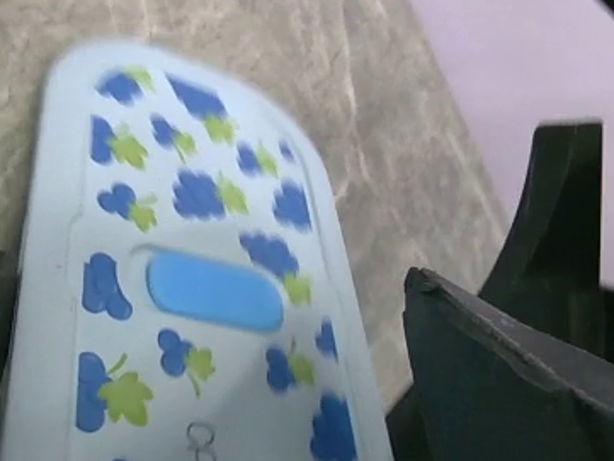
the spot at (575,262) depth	20.9 cm
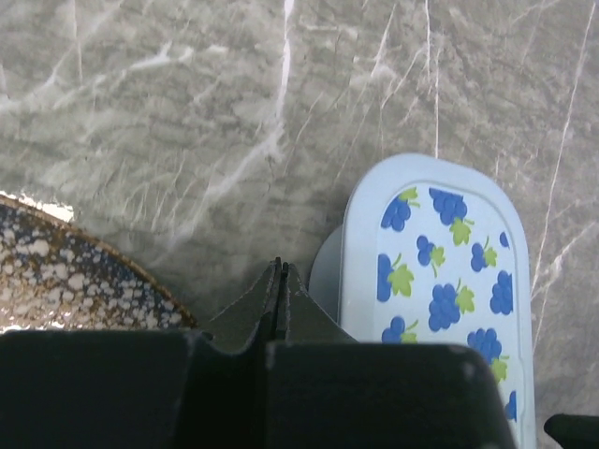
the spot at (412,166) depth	15.0 cm
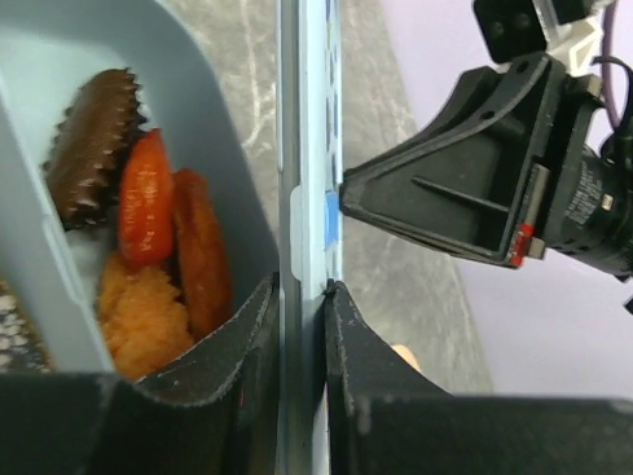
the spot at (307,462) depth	12.2 cm
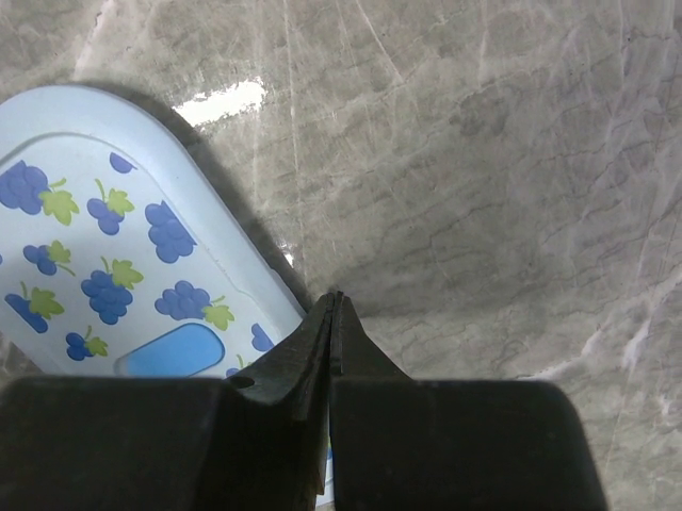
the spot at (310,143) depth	12.8 cm
